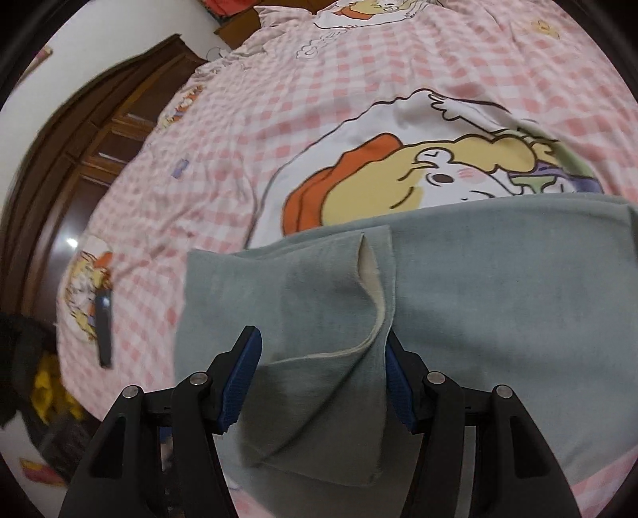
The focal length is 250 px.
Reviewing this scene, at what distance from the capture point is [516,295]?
0.092 metres

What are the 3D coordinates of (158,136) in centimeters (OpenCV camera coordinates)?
(-44.8, -36.5, 50.2)

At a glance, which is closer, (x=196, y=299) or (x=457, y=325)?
(x=457, y=325)

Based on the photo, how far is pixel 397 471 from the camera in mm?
87

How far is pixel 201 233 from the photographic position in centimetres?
29.3

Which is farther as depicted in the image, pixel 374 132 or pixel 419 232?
pixel 374 132

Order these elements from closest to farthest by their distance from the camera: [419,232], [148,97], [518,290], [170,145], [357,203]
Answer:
[518,290], [419,232], [357,203], [170,145], [148,97]

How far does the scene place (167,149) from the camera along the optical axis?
1.514ft

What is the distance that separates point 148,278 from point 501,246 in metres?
0.429

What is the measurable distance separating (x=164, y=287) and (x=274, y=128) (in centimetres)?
25.8

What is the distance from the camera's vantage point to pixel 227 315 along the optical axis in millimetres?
163

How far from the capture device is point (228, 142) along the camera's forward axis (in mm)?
311

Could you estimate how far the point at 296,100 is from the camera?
259 millimetres

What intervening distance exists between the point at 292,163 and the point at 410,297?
19.7cm

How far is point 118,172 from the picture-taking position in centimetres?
66.7

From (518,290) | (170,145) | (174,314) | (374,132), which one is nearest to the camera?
(518,290)

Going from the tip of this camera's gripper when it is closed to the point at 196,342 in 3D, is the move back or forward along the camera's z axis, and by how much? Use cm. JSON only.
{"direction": "forward", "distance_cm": 3.9}

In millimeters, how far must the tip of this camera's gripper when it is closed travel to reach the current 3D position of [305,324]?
11

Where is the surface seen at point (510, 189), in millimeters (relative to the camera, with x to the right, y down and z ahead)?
(126, -52, 119)

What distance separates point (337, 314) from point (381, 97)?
0.714 ft

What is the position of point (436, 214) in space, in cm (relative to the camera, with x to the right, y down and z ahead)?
(6.3, -2.9, 12.1)

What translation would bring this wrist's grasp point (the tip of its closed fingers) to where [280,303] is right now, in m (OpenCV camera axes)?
(-0.024, -0.016, 0.013)

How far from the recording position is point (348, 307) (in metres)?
0.121

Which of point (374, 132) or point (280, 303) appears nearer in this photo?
point (280, 303)

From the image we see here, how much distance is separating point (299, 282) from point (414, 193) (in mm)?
96

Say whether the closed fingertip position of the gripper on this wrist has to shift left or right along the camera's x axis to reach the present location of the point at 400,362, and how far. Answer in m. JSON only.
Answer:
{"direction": "right", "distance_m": 0.031}

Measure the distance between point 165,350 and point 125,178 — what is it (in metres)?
0.605
